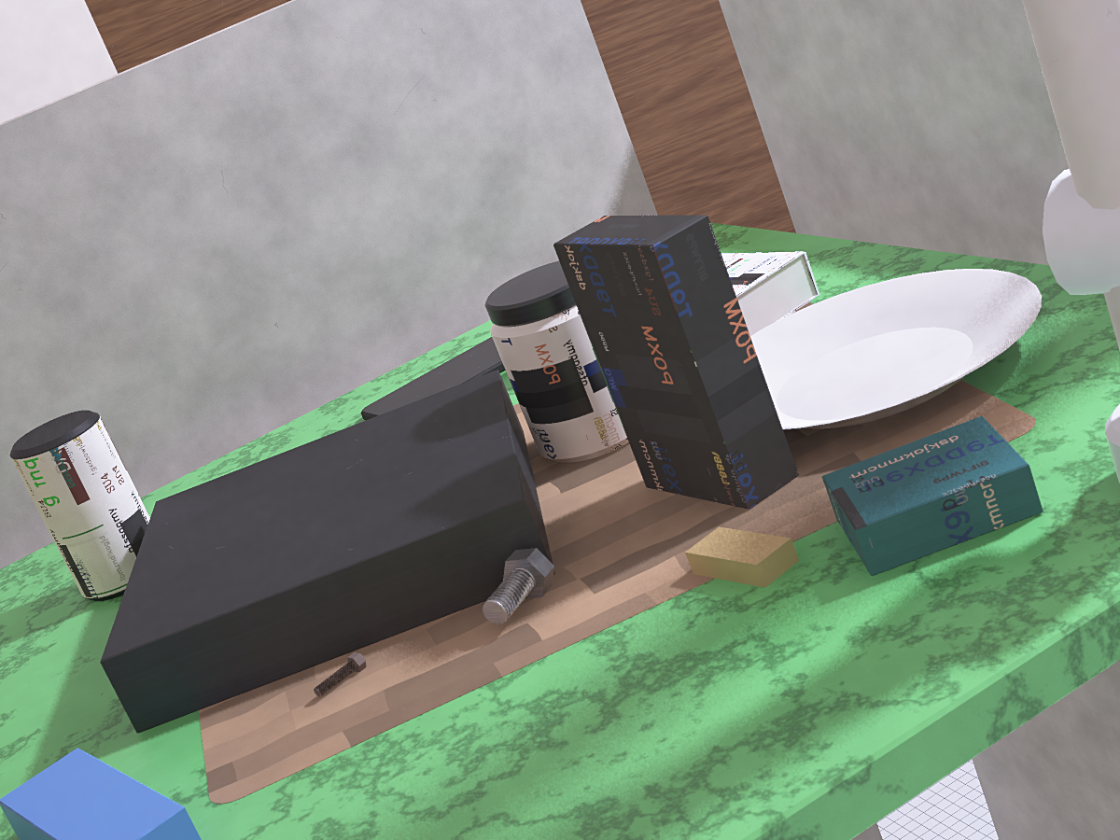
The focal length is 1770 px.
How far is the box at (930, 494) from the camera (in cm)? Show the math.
True size ≈ 9.5 cm
Edge pixels: (841, 528), (1023, 459)
Size in the image = √((1023 − 841)² + (528 − 459)²) = 195 px
Depth = focal length × true size ÷ size in the image = 1770 × 9.5 ÷ 195 = 86.2 cm
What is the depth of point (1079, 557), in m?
0.82
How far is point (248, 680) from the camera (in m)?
1.01
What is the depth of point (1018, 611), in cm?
79.5
